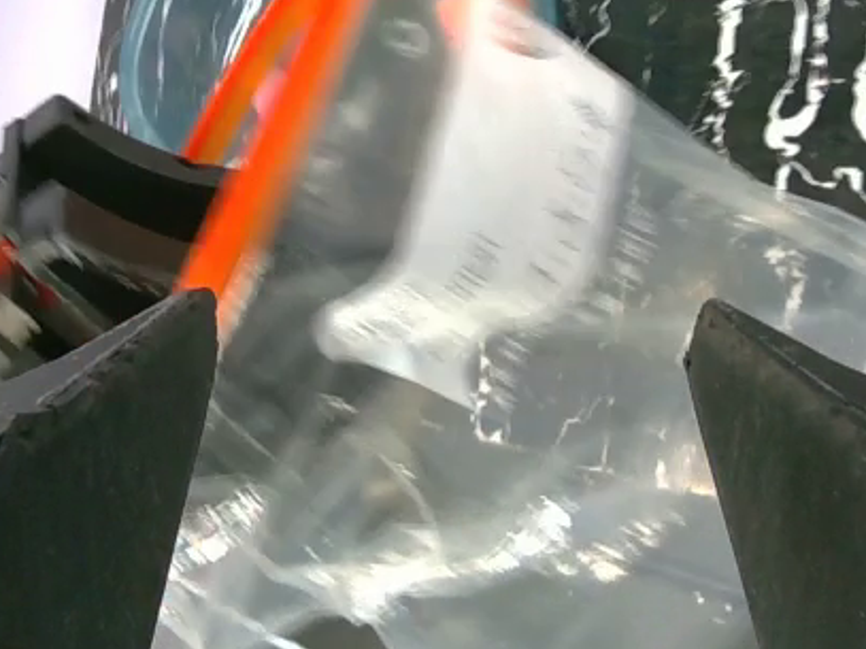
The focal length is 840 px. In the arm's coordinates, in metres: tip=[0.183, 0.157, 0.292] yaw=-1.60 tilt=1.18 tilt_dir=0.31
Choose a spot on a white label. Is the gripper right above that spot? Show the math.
White label: at (503, 160)
Going straight down, the gripper lands at: (855, 339)
Gap right in the picture ≈ -0.028 m
Gap up in the picture ≈ 0.044 m
Picture right, in the arm's axes = (cos(yaw), sin(yaw)) = (cos(-1.60), sin(-1.60)) = (-0.029, -1.000)
Picture up, in the arm's axes = (-sin(yaw), cos(yaw)) = (1.000, -0.029)
Move = gap right × picture right + gap up × picture up = -0.028 × (-0.029, -1.000) + 0.044 × (1.000, -0.029) = (0.045, 0.027) m
Goal = tip + move = (0.183, 0.157) + (0.045, 0.027) = (0.228, 0.184) m
Distance to move = √(0.045² + 0.027²) = 0.052 m
Lined up (within 0.02 m)? 0.052 ≥ 0.02, so no
